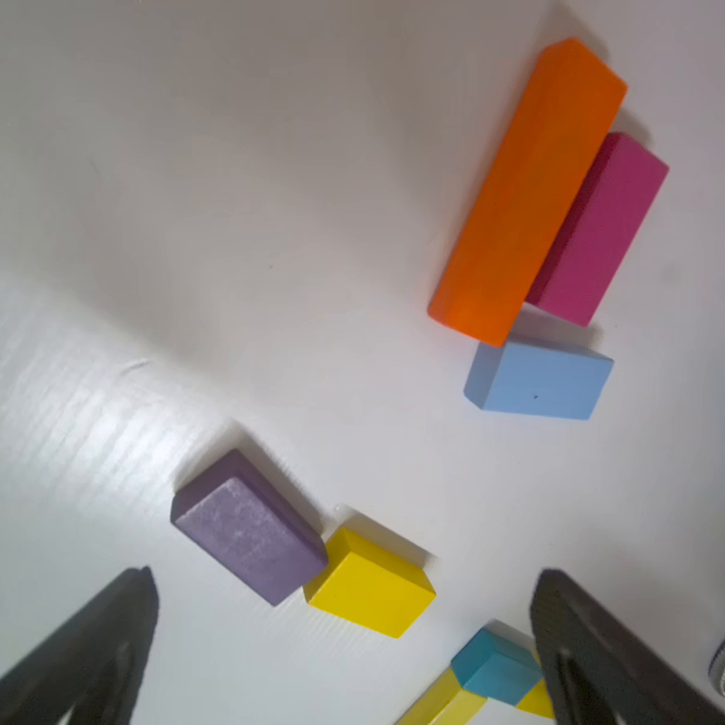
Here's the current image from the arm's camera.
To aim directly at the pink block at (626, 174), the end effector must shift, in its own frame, up.
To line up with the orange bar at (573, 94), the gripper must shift right.
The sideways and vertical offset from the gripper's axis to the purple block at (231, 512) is 4.0 cm to the left and 2.2 cm down.
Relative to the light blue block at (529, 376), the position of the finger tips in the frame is lower.
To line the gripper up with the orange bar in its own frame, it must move 10.1 cm up.
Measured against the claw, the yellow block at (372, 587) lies right.
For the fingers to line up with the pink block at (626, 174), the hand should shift 9.9 cm to the right.
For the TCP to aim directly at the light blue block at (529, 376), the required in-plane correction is 7.4 cm to the right and 1.0 cm up.
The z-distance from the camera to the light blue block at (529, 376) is 16.2 cm.
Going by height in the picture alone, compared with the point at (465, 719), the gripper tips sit higher.
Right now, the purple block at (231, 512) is 6.3 cm from the gripper tips.
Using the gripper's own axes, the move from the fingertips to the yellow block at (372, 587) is 1.2 cm to the right, 7.4 cm down and 5.4 cm forward.
